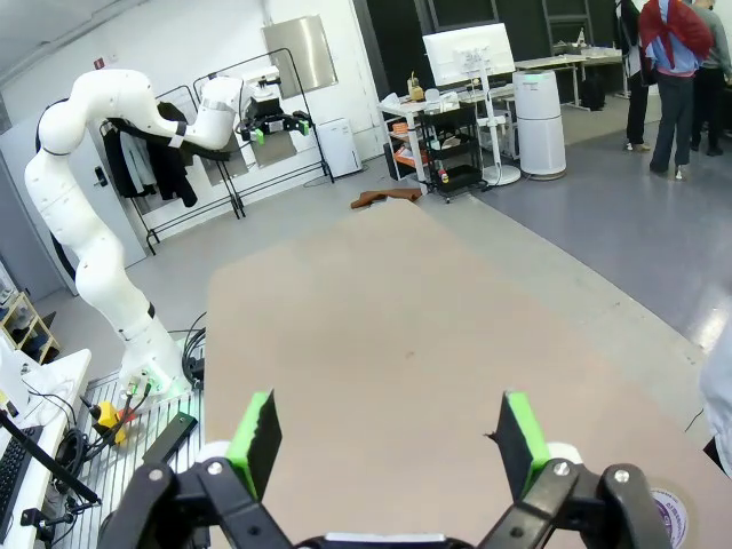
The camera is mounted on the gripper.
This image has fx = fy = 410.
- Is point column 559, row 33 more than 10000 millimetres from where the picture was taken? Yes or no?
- No.
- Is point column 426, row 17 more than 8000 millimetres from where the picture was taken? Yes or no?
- No.
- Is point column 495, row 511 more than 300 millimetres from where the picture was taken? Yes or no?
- Yes.
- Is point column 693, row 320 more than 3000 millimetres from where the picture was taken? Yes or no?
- No.
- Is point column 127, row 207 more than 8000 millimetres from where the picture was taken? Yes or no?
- No.
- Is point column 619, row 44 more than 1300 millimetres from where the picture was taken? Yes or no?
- Yes.
